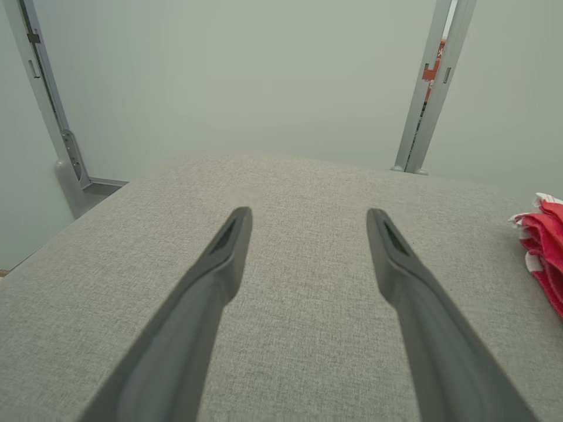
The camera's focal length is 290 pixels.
Operator: Depth reading at the point at (112, 269) in cm? Answer in JSON.
Robot: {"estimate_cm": 27.1}
Operator: Can you estimate how far the point at (112, 269) is from the point at (491, 54) in cm? Answer in JSON.
Robot: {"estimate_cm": 81.0}
Operator: Estimate the distance from the camera to the point at (280, 221). (in cm) Answer in JSON.
Robot: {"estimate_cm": 32.3}
Operator: In this picture, how far from the camera is the point at (36, 126) in cm? Answer in JSON.
Robot: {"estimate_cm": 62.6}
Operator: depth from camera for the point at (491, 54)
(in cm) Answer in JSON.
Robot: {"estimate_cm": 58.8}
